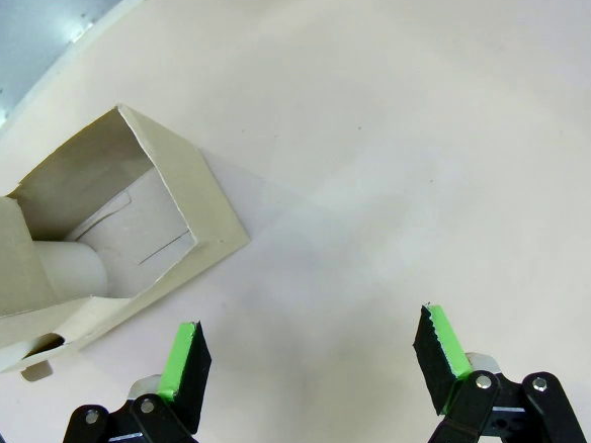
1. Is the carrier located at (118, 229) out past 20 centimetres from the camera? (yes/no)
Yes.
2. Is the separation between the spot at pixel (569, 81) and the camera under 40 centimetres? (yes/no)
Yes.
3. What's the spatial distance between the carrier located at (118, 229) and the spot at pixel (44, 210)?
Roughly 6.4 centimetres.
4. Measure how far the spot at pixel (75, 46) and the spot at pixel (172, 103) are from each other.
Roughly 147.4 centimetres.
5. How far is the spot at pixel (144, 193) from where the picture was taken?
Roughly 25.9 centimetres.
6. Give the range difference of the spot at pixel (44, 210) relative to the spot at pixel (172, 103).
Roughly -5.6 centimetres.
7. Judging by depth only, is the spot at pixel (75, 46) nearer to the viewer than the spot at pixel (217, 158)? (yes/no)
No.
